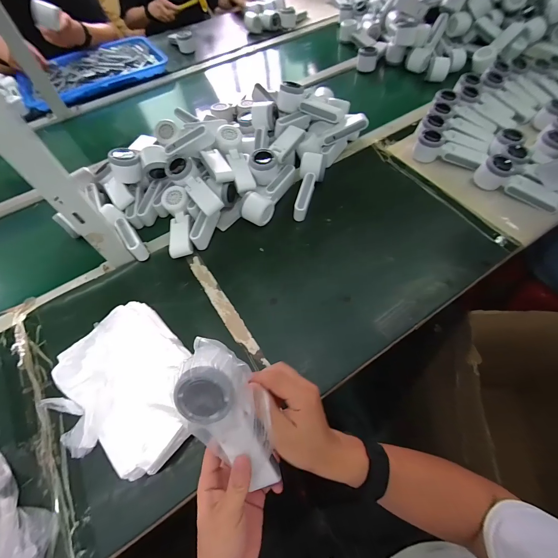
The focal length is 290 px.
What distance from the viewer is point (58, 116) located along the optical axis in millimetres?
882

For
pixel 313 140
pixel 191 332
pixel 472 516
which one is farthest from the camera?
pixel 313 140

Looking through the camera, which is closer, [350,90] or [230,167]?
[230,167]

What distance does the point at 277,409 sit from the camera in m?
0.301

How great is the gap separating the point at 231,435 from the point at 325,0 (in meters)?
1.648

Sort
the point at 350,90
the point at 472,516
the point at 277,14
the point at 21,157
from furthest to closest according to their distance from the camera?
1. the point at 277,14
2. the point at 350,90
3. the point at 21,157
4. the point at 472,516

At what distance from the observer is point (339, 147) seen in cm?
68.8

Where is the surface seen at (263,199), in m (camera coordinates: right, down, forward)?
(-0.030, -0.156, 0.564)

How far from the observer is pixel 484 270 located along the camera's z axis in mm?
531

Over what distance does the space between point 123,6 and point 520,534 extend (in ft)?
6.847

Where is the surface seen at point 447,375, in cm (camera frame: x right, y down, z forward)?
(39.6, 22.5, 67.2)

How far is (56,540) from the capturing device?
35.7 centimetres

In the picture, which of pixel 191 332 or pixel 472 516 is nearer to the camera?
pixel 472 516

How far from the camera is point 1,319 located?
0.527 meters

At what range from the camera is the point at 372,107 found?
1.038 meters

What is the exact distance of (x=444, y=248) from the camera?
584mm

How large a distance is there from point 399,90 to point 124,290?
1.024m

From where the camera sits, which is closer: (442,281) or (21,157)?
(21,157)

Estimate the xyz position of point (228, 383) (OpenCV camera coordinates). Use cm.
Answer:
(-4.9, 10.1, 27.6)

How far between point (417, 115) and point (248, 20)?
0.848 m

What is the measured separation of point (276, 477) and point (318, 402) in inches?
3.73

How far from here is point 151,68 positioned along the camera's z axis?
0.989 m

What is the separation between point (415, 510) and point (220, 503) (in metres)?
0.224
